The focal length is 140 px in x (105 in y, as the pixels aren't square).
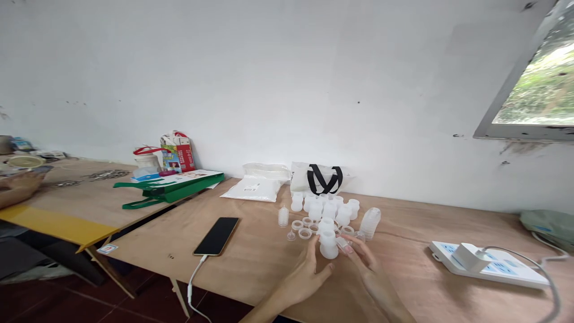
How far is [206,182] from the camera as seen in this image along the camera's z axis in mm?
828

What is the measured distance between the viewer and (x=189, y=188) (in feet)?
2.401

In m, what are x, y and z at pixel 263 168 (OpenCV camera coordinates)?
(-0.168, 0.041, 0.856)

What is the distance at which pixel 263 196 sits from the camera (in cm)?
66.7

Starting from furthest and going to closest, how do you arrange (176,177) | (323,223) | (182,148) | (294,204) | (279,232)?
1. (182,148)
2. (176,177)
3. (294,204)
4. (279,232)
5. (323,223)

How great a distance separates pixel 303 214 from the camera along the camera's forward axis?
59.5cm

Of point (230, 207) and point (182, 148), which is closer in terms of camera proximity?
point (230, 207)

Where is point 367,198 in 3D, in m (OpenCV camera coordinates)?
(0.396, 0.248, 0.745)

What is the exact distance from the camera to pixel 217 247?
42.9cm

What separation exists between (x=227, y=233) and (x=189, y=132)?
0.864 metres

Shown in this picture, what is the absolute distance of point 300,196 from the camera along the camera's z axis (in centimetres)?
60.9

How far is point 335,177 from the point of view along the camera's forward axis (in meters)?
0.563

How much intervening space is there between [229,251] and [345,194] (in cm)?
62.0

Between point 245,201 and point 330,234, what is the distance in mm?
435

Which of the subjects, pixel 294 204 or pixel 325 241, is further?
pixel 294 204

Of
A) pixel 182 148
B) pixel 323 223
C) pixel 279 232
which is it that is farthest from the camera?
pixel 182 148

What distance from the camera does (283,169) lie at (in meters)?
0.815

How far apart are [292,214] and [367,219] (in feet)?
0.908

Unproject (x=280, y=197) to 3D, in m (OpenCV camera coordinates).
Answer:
(-0.056, 0.234, 0.729)

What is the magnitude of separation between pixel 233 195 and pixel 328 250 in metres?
0.510

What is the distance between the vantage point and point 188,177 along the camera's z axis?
76.7 centimetres

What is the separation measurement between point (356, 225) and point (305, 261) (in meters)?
0.304

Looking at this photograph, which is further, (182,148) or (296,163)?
(182,148)
